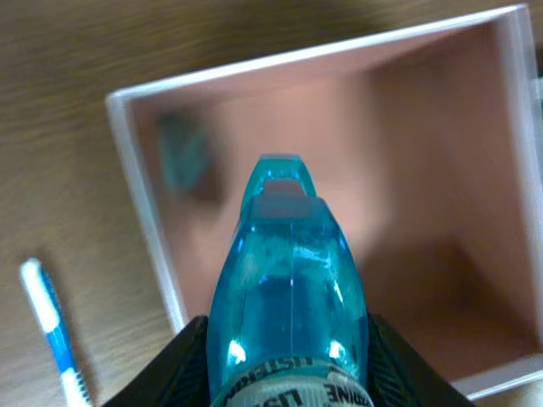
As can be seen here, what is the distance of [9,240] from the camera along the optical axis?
0.258 meters

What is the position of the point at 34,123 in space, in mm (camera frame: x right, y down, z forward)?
(-156, -53, 249)

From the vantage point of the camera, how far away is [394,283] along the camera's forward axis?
27.5 centimetres

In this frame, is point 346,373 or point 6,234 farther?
point 6,234

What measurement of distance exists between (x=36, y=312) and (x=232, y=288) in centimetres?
24.8

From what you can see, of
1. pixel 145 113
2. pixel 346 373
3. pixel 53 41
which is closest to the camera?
pixel 346 373

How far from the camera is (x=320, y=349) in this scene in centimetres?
7.2

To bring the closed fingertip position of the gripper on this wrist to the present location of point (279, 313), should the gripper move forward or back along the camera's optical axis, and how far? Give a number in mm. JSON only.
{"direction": "back", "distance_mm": 21}

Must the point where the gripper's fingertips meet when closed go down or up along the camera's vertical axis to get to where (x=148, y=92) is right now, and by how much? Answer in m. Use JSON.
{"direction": "up", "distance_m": 0.084}

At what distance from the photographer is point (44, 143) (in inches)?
9.89

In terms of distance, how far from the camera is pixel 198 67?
0.250 meters

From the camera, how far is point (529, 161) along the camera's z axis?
0.182 meters

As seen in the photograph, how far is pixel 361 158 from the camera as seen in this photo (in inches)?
10.39

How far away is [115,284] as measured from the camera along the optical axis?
0.265 meters

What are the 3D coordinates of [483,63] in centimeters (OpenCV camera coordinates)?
(11.9, -7.8, 19.8)

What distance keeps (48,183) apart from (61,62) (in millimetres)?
80

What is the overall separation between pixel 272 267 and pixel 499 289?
218 millimetres

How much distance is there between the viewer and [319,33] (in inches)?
9.91

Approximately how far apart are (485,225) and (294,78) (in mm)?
155

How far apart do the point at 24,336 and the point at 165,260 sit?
0.155 m

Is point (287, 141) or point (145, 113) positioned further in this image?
point (287, 141)

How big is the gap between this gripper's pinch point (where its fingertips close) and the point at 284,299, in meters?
0.024

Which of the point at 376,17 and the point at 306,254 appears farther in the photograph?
the point at 376,17

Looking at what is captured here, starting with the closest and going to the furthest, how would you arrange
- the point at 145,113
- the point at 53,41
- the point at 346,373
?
1. the point at 346,373
2. the point at 145,113
3. the point at 53,41

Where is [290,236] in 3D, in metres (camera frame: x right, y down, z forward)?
(0.004, 0.007, 0.081)

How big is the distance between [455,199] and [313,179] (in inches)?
4.20

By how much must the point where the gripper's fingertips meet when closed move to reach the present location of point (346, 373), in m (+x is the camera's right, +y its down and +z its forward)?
(0.010, -0.001, -0.024)
